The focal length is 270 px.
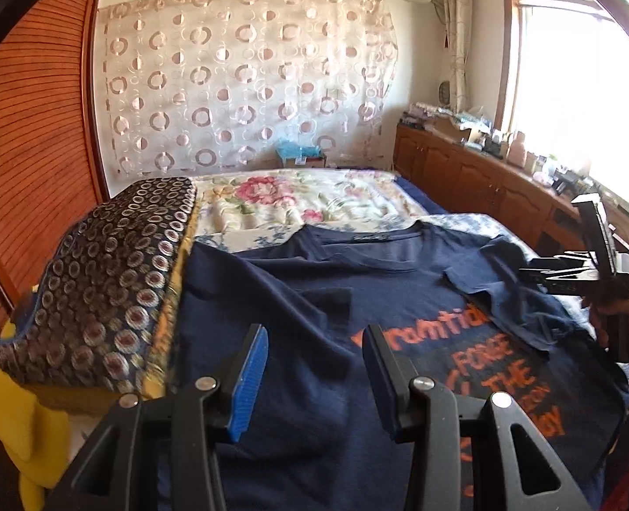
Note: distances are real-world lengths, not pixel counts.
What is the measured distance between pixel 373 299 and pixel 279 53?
193.3cm

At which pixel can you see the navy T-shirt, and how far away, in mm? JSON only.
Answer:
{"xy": [318, 357], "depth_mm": 212}

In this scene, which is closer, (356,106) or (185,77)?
(185,77)

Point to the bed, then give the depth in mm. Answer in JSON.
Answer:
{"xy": [345, 199], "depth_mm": 1157}

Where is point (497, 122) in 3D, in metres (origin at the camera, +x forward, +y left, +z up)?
(1.446, -1.320, 0.976)

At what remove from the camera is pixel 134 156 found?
159.4 centimetres

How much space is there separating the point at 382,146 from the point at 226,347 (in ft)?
7.372

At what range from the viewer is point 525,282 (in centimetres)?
29.1

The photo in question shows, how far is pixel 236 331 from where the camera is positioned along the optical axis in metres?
0.226

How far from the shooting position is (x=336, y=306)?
0.867ft

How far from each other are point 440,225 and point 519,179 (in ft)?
3.674

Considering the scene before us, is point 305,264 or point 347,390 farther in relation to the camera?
point 305,264

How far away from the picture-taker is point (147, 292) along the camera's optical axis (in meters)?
0.169

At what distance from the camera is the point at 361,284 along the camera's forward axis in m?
0.297

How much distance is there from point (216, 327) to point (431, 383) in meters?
0.201

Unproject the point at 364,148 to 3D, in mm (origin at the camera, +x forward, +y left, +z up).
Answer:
(2077, -409, 880)

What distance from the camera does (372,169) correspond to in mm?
2178

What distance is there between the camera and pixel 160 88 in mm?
1386

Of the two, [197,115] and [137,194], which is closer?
[137,194]
